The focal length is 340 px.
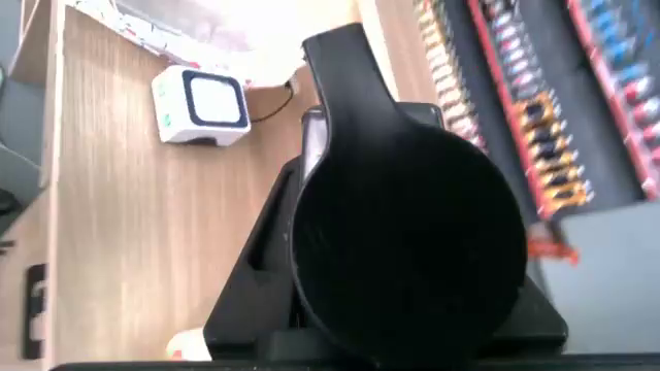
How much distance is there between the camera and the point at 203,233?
0.494 meters

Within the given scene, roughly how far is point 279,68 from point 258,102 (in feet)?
0.315

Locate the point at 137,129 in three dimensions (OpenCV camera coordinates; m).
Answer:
(-0.259, -0.074, 0.458)

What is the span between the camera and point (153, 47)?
0.468m

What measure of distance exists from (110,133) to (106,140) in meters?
0.012

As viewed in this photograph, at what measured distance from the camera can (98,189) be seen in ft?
1.311

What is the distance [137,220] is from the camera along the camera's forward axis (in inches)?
16.72

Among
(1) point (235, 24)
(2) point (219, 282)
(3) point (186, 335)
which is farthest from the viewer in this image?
(1) point (235, 24)

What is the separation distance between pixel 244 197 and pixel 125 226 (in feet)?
0.650

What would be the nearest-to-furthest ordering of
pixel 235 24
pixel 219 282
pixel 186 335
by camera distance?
pixel 186 335, pixel 219 282, pixel 235 24

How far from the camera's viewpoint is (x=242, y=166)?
0.589m

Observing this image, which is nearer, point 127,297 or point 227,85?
point 127,297

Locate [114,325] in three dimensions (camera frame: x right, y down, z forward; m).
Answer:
(-0.237, 0.159, 0.374)

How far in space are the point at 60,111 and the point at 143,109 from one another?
9.9 centimetres

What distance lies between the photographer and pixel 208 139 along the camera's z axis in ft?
1.692

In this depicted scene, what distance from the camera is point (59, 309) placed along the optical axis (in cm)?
34.0

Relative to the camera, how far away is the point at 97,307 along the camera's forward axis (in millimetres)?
365

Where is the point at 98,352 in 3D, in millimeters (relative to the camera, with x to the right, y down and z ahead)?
(-243, 180, 356)

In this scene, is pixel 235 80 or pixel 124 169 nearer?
pixel 124 169

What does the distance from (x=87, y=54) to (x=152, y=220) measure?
9.04 inches

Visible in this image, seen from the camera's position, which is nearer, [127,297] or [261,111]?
[127,297]

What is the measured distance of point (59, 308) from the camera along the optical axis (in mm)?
340
